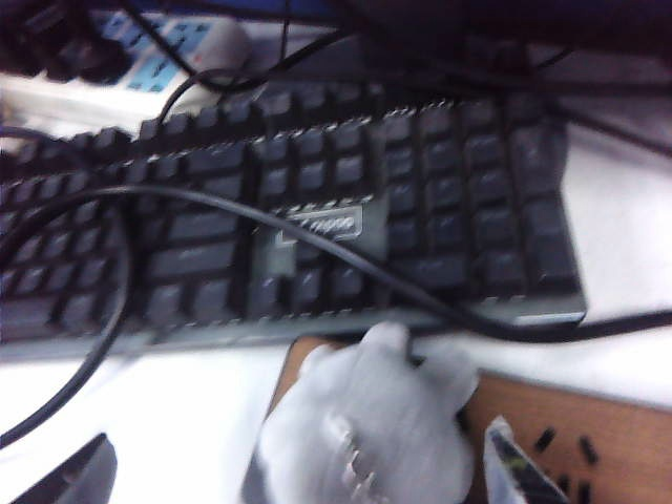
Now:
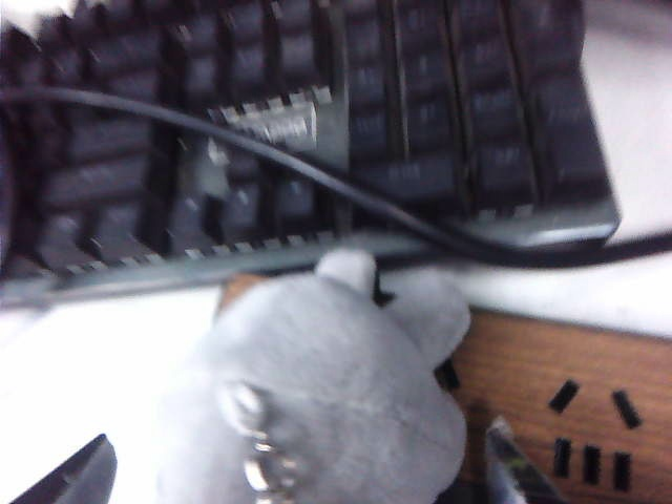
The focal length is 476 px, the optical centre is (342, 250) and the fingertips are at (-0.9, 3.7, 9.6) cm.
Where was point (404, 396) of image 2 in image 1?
[436, 429]
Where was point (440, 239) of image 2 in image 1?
[456, 318]
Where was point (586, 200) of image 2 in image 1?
[563, 293]
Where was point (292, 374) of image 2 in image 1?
[368, 410]
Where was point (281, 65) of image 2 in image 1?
[337, 176]
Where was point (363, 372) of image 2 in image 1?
[411, 412]
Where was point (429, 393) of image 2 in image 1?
[451, 430]
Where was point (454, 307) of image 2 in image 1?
[467, 370]
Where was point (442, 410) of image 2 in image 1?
[459, 443]
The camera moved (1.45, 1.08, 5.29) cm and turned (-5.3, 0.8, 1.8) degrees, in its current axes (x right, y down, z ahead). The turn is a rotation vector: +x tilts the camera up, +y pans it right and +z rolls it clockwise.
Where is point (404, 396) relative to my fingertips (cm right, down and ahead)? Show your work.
Match in image 1: (436, 429)
Lens distortion: small
Corrected for the turn = (436, 429) rotated by (5.3, -0.8, -1.8) degrees = (431, 377)
Parallax in x = 431 - 404 = 27 px
Pixels from centre = 431 - 342 = 89 px
Depth = (focal length * move right - pixels from centre * move ahead) / parallax = (476 * 1.45 - 89 * 5.29) / 27 = (690.2 - 470.81) / 27 = 219.39 / 27 = 8.1 cm
Right of the camera = (x - centre x) * depth / focal length = (404 - 342) * 8.1 / 476 = 1.1 cm
Down from the camera = (y - centre y) * depth / focal length = (396 - 250) * 8.1 / 476 = 2.5 cm
Offset = (right, down, depth) - fingertips = (1.1, 2.5, 8.1) - (-0.9, 3.7, 9.6) = (2.0, -1.2, -1.5) cm
Between the fingers? no
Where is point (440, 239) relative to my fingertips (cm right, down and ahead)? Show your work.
Match in image 1: (456, 318)
Lens distortion: small
Corrected for the turn = (456, 318) rotated by (5.3, -0.8, -1.8) degrees = (449, 270)
Parallax in y = 270 - 239 = 31 px
Pixels from centre = 270 - 250 = 20 px
Depth = (focal length * move down - pixels from centre * move ahead) / parallax = (476 * 1.08 - 20 * 5.29) / 31 = (514.08 - 105.8) / 31 = 408.28 / 31 = 13.2 cm
Right of the camera = (x - centre x) * depth / focal length = (440 - 342) * 13.2 / 476 = 2.7 cm
Down from the camera = (y - centre y) * depth / focal length = (239 - 250) * 13.2 / 476 = -0.3 cm
Offset = (right, down, depth) - fingertips = (2.7, -0.3, 13.2) - (-0.9, 3.7, 9.6) = (3.6, -4.0, 3.6) cm
Between the fingers? no
